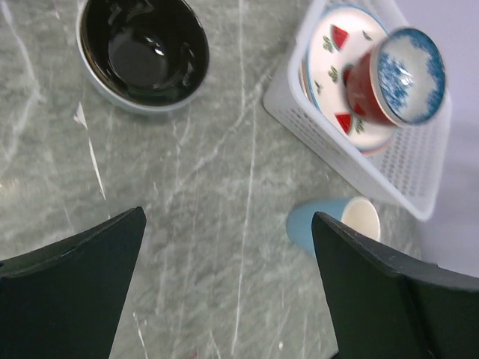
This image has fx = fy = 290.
**Question:** in the photo, which way should the gripper shift sideways to get out of the way of the light blue mug?
**Answer:** left

**Question:** Does a forward move of 6cm leave the gripper's fingertips short of the light blue mug?
**Answer:** Yes.

**Question:** Which way does the blue-patterned bowl at [409, 90] have to go in the picture to reach the light blue mug? Up or down?
**Answer:** down

